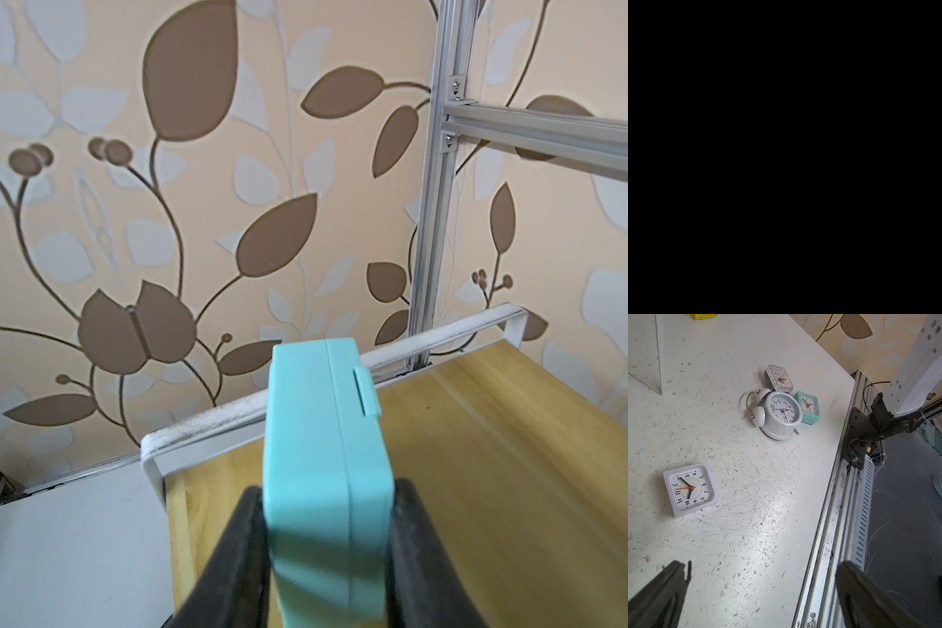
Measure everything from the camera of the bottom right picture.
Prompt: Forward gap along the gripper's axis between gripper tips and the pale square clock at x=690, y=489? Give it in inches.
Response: 6 inches.

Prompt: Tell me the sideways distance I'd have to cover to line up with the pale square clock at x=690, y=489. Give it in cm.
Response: Left by 10 centimetres.

